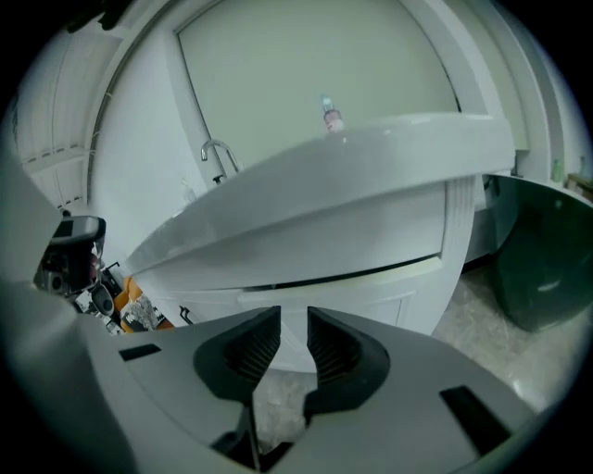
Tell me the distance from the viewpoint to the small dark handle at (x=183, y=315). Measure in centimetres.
approx. 34.5 centimetres
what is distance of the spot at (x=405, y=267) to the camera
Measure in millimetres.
approx. 138 millimetres
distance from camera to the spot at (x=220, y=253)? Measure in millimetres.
approx. 178 millimetres
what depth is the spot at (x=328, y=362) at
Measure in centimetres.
approx. 7.9 centimetres
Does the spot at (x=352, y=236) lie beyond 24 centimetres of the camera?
nope
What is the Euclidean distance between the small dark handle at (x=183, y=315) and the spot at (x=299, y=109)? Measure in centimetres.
approx. 100.9 centimetres
